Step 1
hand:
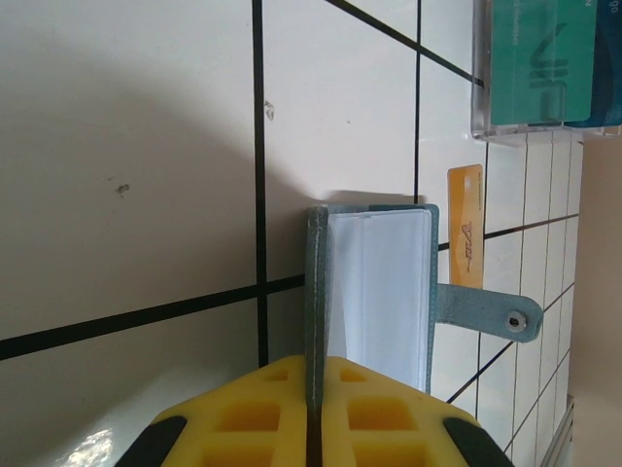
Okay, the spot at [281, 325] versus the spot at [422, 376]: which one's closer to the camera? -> Out of the spot at [281, 325] and the spot at [422, 376], closest to the camera is the spot at [281, 325].
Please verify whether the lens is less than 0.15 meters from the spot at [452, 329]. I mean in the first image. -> No.
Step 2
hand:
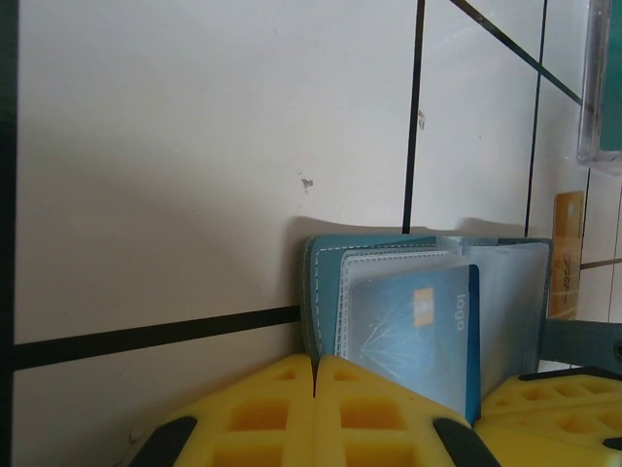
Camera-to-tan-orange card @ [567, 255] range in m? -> The z-distance from the camera to the tan-orange card @ [567, 255] is 0.229 meters.
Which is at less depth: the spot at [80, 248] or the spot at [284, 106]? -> For the spot at [80, 248] versus the spot at [284, 106], closer to the camera is the spot at [80, 248].
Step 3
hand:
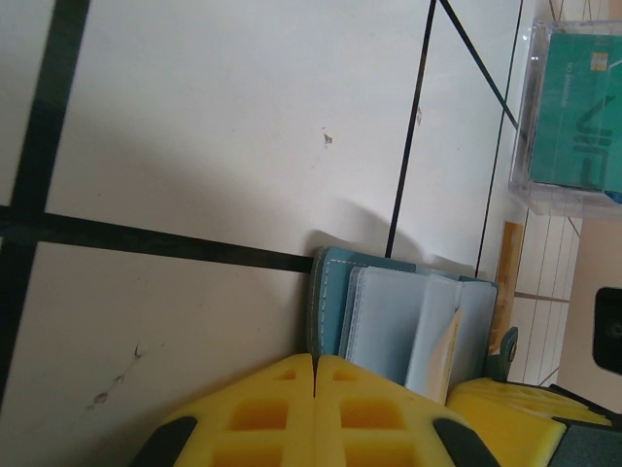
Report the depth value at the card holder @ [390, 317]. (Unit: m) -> Looking through the camera, the card holder @ [390, 317] is about 0.113 meters away.
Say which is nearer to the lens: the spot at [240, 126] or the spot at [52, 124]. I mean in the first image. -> Weighing the spot at [240, 126] against the spot at [52, 124] for camera distance, the nearer is the spot at [52, 124].
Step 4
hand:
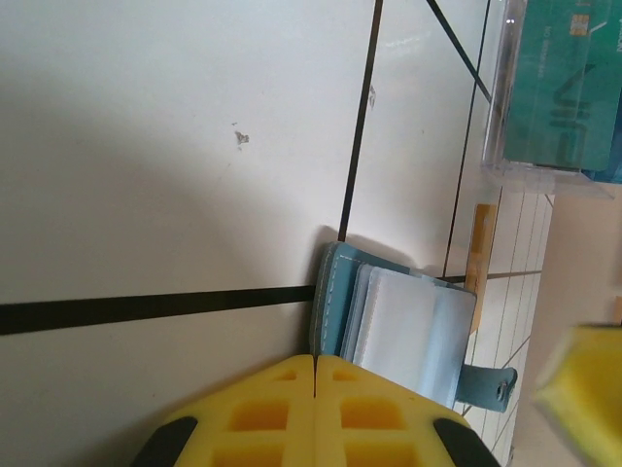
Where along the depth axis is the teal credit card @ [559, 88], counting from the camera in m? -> The teal credit card @ [559, 88] sits 0.190 meters from the camera.
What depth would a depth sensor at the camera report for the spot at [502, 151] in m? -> In this image, the depth of the spot at [502, 151] is roughly 0.198 meters.
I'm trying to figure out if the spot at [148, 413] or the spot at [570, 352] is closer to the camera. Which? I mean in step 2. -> Comparing the spot at [148, 413] and the spot at [570, 352], the smaller distance from the camera belongs to the spot at [148, 413].
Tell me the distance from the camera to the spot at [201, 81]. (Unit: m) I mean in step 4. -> The z-distance from the camera to the spot at [201, 81] is 0.065 meters.
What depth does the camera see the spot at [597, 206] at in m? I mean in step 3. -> The camera sees the spot at [597, 206] at a depth of 0.234 meters.
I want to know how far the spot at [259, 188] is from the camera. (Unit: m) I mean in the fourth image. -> Along the camera's viewing axis, the spot at [259, 188] is 0.079 meters out.
